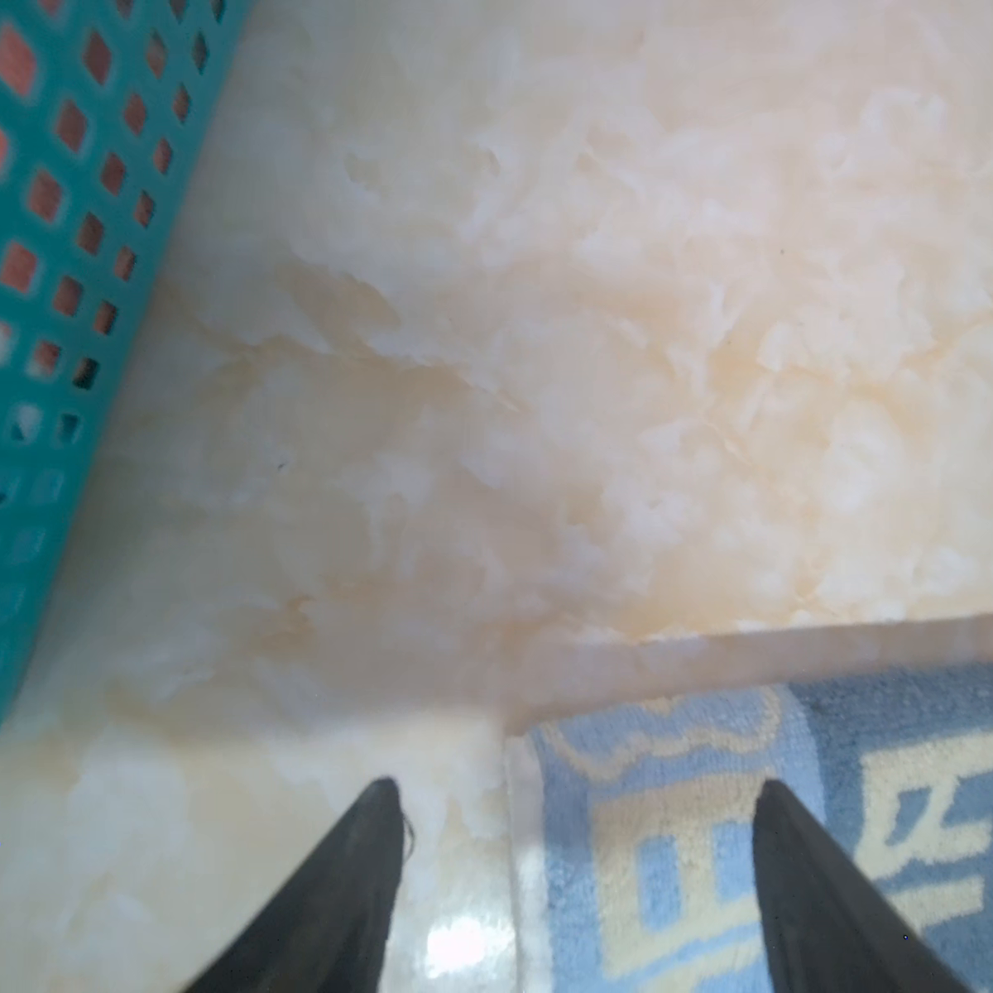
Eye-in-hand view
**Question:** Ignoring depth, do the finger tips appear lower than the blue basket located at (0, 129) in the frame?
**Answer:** Yes.

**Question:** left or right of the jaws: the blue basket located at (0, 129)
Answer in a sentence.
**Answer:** To line up with the blue basket, the gripper must shift left.

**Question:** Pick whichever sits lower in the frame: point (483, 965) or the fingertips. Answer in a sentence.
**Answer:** In the frame, point (483, 965) appears lower than the fingertips.

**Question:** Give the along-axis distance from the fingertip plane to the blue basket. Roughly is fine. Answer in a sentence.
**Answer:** The blue basket lies ahead of the gripper tips, along the gripper axis, by 22 mm.

